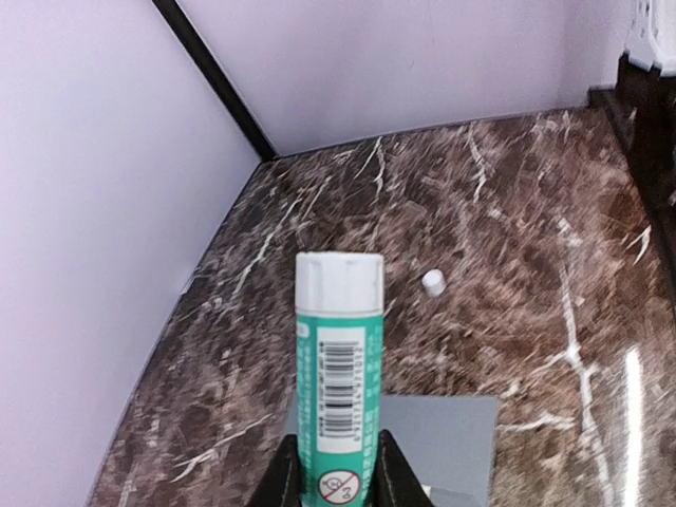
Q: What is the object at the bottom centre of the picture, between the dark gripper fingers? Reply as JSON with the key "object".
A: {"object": "teal tube or bottle with a white cap"}
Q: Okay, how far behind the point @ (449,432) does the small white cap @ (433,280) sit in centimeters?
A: 9.5 cm
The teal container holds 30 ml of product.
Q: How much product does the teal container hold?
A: 30 ml
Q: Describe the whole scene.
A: A dark gripper holds a teal container with a white top and a barcode label above a brown marble-patterned surface. A flat grey item lies behind it, and a small white piece sits further back. Pale walls or panels rise beyond the surface.
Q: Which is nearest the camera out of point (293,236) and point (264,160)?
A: point (293,236)
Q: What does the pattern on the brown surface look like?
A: It has a marble-like pattern with pale veins running through dark brown.
